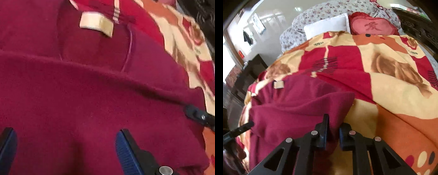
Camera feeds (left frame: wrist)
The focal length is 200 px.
Let me know the depth of the point at x=206, y=48. Report lengths in cm. Just the number.
=> 70.0
the depth at the point at x=137, y=126 in cm? Just the number.
=> 20.2
How far is the dark red garment at pixel x=37, y=94 away from the point at x=122, y=117 in cm? Just the number.
=> 8.9
Quick one: the tan neck label at pixel x=97, y=24 or the dark red garment at pixel x=37, y=94, which is farther out from the camera?
=> tan neck label
which one closer to camera, the point at x=122, y=117 or the point at x=104, y=42?
=> point at x=122, y=117
